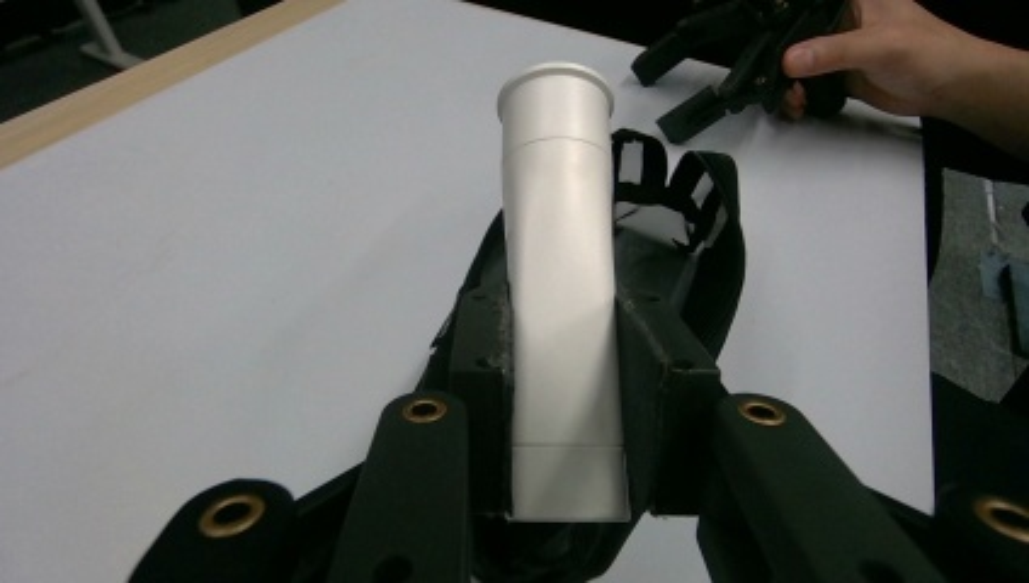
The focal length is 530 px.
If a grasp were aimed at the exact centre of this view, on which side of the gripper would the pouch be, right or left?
right

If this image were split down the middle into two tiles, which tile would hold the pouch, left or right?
right

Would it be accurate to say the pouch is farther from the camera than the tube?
yes

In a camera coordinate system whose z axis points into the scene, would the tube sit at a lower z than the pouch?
yes

